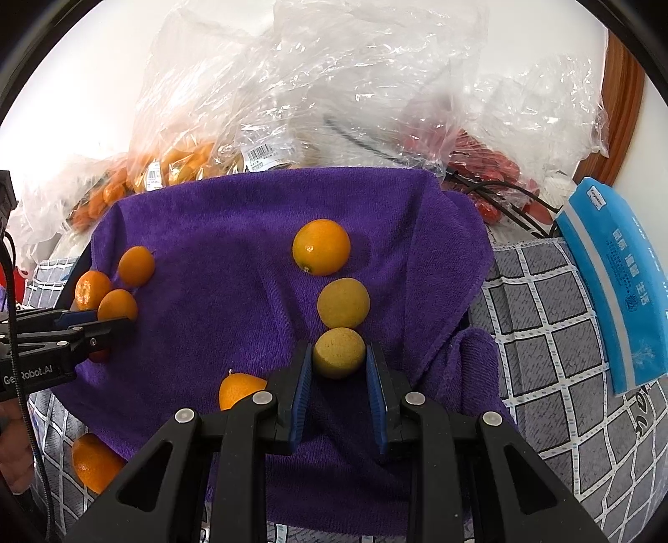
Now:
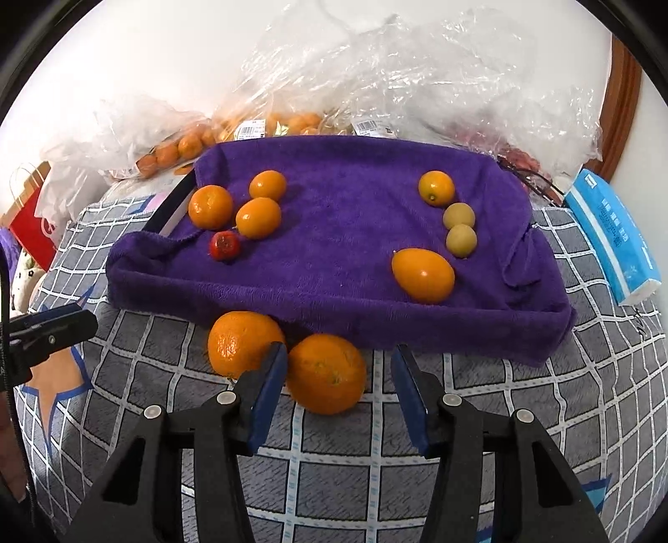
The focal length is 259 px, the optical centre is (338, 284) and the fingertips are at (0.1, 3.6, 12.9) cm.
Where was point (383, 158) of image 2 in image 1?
[271, 199]
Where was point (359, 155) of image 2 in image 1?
[243, 200]
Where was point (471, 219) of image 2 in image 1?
[359, 310]
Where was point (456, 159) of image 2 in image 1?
[372, 186]
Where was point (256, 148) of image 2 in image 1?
[145, 206]
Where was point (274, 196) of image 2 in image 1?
[140, 282]
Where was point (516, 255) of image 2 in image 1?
[428, 374]
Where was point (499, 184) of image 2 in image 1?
[435, 228]
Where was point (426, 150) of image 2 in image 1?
[327, 179]
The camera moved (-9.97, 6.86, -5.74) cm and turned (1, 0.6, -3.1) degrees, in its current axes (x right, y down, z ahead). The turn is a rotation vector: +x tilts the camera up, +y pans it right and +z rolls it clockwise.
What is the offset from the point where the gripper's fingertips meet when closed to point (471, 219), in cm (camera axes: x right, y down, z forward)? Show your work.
Match in image 1: (359, 310)
Lens distortion: too large to triangulate
Depth ≈ 18.2 cm
Right of the camera ≈ 10.5 cm
Down from the camera ≈ -5.2 cm
From the fingertips = (right, down, depth) - fingertips = (10.5, -5.2, 18.2) - (0.1, 3.6, 12.9) = (10.4, -8.8, 5.3) cm
Between the fingers? no
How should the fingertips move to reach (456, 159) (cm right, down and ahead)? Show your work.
Match in image 1: (372, 186)
Lens distortion: too large to triangulate
Depth ≈ 23.0 cm
Right of the camera ≈ 12.4 cm
Down from the camera ≈ -13.2 cm
From the fingertips = (right, down, depth) - fingertips = (12.4, -13.2, 23.0) - (0.1, 3.6, 12.9) = (12.3, -16.8, 10.1) cm
Between the fingers? no
